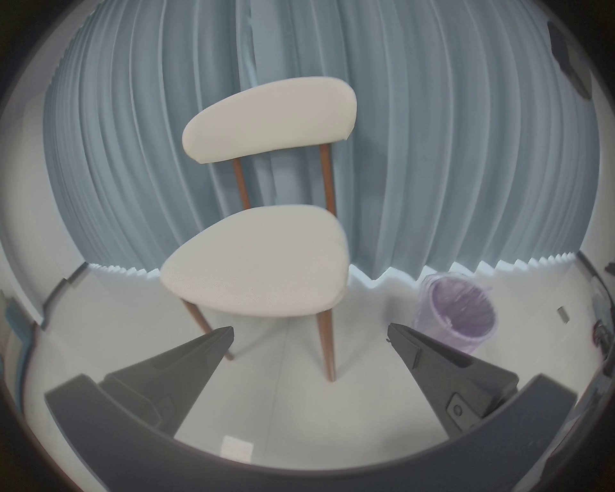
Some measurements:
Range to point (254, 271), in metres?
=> 0.264 m
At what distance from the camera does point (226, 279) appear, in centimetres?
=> 25.5 cm
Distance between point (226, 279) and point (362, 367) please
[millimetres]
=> 518 mm
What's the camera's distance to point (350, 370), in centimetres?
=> 46.3 cm
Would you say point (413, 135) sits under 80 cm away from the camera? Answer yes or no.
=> Yes
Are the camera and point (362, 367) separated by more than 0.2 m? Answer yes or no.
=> Yes
